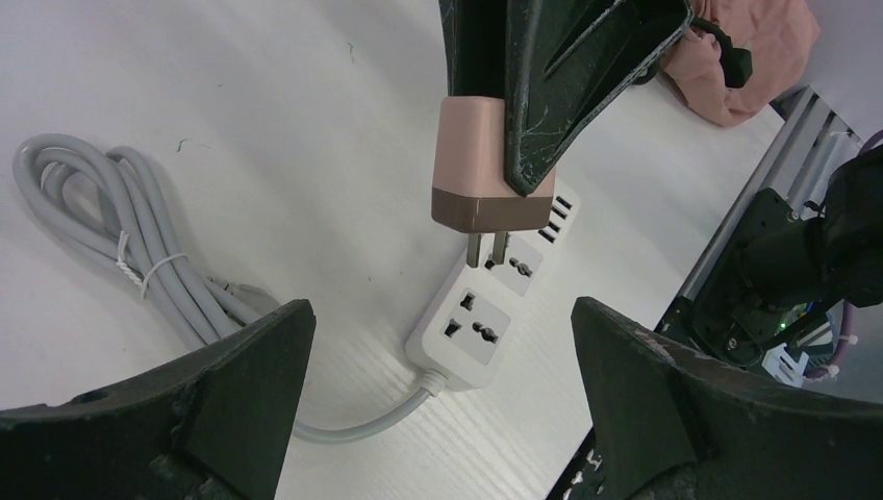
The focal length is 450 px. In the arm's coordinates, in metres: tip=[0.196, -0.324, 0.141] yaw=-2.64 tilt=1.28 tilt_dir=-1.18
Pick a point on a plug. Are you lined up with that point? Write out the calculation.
Plug: at (479, 207)
Spot straight below the gripper: (372, 361)
Error right in the picture ≈ 0.007 m
Error up in the picture ≈ 0.031 m
Picture right, in the arm's axes = (cos(yaw), sin(yaw)) = (cos(-2.64), sin(-2.64)) = (-0.877, -0.481)
Picture up, in the arm's axes = (-sin(yaw), cos(yaw)) = (0.481, -0.877)
Move = error right × picture right + error up × picture up = 0.007 × (-0.877, -0.481) + 0.031 × (0.481, -0.877) = (0.009, -0.031) m
New position = tip + move = (0.196, -0.324) + (0.009, -0.031) = (0.205, -0.355) m
Distance to move = √(0.009² + (-0.031)²) = 0.032 m
Lined up (within 0.02 m)? 0.032 ≥ 0.02, so no
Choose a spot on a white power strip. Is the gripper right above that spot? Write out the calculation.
White power strip: at (458, 341)
Spot straight below the gripper: (372, 361)
Error right in the picture ≈ 0.043 m
Error up in the picture ≈ 0.010 m
Picture right, in the arm's axes = (cos(yaw), sin(yaw)) = (cos(-2.64), sin(-2.64)) = (-0.877, -0.481)
Picture up, in the arm's axes = (-sin(yaw), cos(yaw)) = (0.481, -0.877)
Move = error right × picture right + error up × picture up = 0.043 × (-0.877, -0.481) + 0.010 × (0.481, -0.877) = (-0.033, -0.029) m
New position = tip + move = (0.196, -0.324) + (-0.033, -0.029) = (0.163, -0.353) m
Distance to move = √((-0.033)² + (-0.029)²) = 0.044 m
Lined up (within 0.02 m)? 0.044 ≥ 0.02, so no
